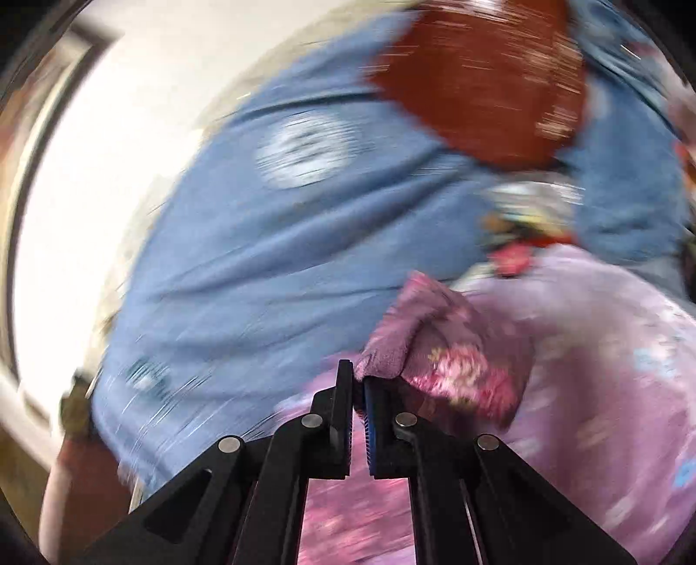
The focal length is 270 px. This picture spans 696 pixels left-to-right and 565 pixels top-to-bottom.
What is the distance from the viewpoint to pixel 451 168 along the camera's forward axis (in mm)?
311

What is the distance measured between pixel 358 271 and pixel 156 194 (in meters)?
0.57

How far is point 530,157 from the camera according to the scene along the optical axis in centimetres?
22.5

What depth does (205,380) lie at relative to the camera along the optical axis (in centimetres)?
40.2

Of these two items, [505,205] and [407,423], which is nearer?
[407,423]

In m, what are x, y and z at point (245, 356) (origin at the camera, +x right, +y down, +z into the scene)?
(-0.166, 0.095, 0.387)

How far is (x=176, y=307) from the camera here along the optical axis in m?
0.37

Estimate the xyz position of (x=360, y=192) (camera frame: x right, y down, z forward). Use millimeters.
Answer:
(11, -128, 318)

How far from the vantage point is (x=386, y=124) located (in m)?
0.31

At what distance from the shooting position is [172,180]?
50.2 centimetres

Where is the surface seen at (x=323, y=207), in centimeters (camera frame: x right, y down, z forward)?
(-3.6, -11.1, 32.2)

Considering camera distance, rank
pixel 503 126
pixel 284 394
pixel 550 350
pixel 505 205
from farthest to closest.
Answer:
pixel 284 394, pixel 505 205, pixel 503 126, pixel 550 350

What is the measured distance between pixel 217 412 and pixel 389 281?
15.40 inches

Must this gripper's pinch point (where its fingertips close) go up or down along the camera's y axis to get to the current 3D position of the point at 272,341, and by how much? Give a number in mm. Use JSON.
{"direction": "down", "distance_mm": 31}

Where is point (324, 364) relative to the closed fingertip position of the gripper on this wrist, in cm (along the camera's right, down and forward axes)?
(-4.1, 6.3, 24.9)

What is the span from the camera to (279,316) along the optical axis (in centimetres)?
36.6

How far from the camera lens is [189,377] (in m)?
0.41

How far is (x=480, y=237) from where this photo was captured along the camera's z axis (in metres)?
0.33

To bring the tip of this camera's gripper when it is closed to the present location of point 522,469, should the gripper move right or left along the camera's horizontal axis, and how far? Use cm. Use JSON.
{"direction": "right", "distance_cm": 4.3}

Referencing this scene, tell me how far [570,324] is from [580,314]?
1.5 centimetres

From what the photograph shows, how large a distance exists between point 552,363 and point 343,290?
0.858ft

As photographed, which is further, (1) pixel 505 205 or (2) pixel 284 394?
(2) pixel 284 394

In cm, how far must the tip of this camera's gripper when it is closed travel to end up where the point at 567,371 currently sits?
18.9

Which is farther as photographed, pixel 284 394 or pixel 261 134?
pixel 284 394

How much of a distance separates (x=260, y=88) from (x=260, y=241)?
267 millimetres

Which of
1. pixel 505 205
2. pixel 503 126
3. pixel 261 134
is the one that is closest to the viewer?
pixel 503 126

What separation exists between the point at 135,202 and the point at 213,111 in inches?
12.13
